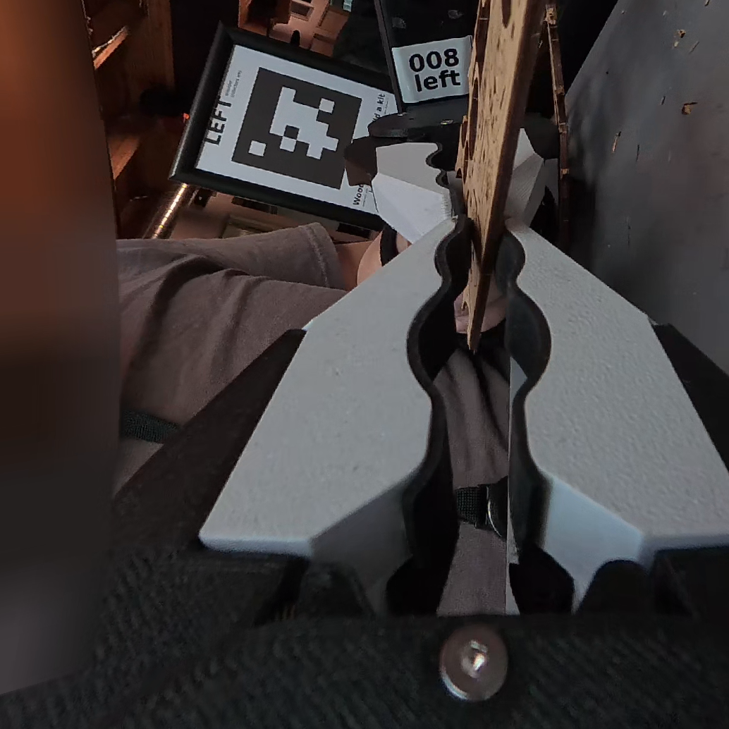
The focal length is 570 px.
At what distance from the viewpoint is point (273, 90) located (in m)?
0.814

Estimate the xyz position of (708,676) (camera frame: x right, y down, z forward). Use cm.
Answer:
(3.0, 2.7, 4.9)

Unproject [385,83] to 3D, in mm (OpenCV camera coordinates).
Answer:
(31, -439, 829)

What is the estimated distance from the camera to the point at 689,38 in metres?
0.155

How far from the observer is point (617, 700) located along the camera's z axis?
0.050 m

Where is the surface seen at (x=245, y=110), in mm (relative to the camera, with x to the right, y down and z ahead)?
(-165, -369, 809)

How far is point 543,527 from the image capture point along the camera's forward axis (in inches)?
2.87

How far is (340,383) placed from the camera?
0.089 m

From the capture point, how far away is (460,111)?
245mm

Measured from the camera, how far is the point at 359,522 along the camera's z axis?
72mm

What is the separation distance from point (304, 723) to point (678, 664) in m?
0.032

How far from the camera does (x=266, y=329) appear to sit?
13.88 inches

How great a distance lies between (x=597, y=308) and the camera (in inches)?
3.66

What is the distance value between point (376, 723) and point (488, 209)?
0.300ft
